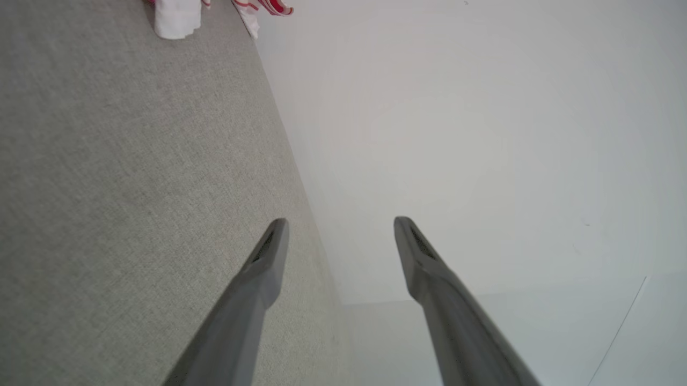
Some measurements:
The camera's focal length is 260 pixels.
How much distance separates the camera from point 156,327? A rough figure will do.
Estimated at 15 cm.
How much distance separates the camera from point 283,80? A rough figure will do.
Estimated at 53 cm.
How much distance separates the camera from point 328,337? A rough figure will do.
Estimated at 41 cm.
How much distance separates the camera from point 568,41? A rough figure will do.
Estimated at 46 cm.
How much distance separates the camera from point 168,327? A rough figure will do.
Estimated at 16 cm.
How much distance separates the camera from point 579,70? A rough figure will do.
Estimated at 48 cm.
